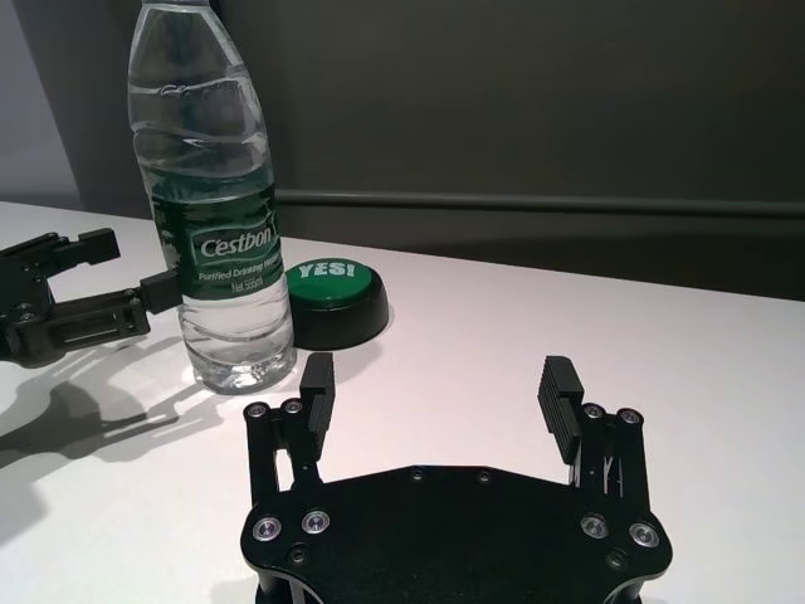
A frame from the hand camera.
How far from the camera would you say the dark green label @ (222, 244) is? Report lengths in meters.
0.237 meters
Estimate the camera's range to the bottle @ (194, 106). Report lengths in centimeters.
20.5 centimeters
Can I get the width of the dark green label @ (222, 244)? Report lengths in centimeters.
5.5 centimeters
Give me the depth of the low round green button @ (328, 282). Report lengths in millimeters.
331 millimeters
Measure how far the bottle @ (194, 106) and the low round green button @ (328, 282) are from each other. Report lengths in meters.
0.148 meters
